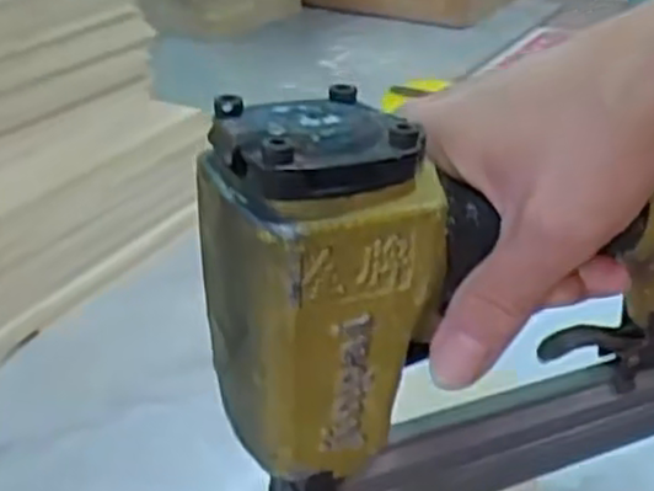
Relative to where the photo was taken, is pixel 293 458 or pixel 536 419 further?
pixel 536 419

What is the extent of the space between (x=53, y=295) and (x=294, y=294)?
39.5 centimetres

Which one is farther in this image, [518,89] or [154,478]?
[154,478]

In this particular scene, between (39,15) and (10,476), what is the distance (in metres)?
0.309

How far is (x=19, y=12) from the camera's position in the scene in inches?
22.97

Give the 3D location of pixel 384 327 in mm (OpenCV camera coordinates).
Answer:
(16, 23, 243)

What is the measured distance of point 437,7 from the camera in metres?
1.269

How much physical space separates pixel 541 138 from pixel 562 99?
0.050ft

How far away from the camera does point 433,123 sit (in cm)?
26.9

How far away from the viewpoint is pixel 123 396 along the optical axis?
1.702 ft

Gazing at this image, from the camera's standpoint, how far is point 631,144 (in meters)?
0.245

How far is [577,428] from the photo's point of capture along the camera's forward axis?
340mm

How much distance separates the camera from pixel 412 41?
1.165 m

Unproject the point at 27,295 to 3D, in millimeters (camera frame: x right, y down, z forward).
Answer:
(-191, 32, 564)

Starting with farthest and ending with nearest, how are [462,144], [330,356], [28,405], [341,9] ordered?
[341,9]
[28,405]
[462,144]
[330,356]

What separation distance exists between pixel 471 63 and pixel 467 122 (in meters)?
0.865

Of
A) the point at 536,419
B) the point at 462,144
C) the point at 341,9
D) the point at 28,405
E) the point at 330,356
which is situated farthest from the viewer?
the point at 341,9

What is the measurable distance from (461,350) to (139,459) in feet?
0.858

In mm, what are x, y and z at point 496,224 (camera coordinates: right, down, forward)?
(52, -6, 265)

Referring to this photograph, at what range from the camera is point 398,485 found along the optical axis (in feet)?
1.006

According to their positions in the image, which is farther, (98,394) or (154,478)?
(98,394)

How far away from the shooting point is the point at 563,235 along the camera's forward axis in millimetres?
246

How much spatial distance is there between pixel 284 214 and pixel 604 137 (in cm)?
9.6
